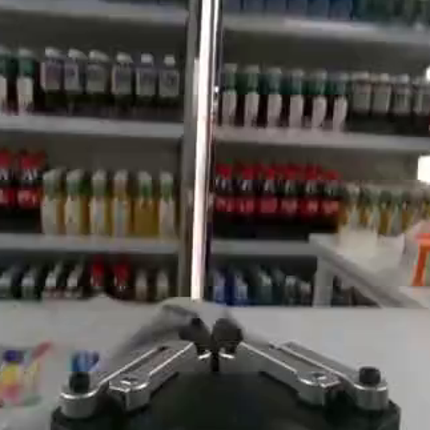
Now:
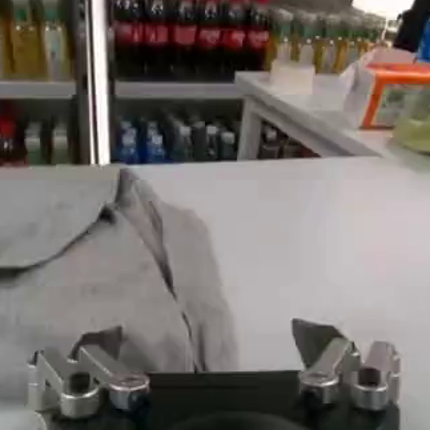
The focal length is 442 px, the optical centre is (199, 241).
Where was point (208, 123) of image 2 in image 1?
[287, 275]
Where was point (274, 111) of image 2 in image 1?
[343, 267]
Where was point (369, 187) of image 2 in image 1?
[408, 332]
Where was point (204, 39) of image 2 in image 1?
[284, 208]
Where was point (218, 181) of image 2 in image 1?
[289, 322]
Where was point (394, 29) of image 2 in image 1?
out of view
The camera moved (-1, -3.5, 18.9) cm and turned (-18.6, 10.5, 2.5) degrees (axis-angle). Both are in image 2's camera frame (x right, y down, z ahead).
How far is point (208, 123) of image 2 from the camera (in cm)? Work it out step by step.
Same point in image 1: (287, 275)
Lens distortion: small
Without the rotation = (287, 275) rotated by (18.6, -10.5, -2.5) degrees = (204, 127)
Parallax in x = 204 - 208 = -4 px, too small to triangulate
Depth ~ 136.6 cm
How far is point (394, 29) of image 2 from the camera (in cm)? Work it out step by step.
Same point in image 1: out of view, so can't triangulate
Depth ~ 133.0 cm
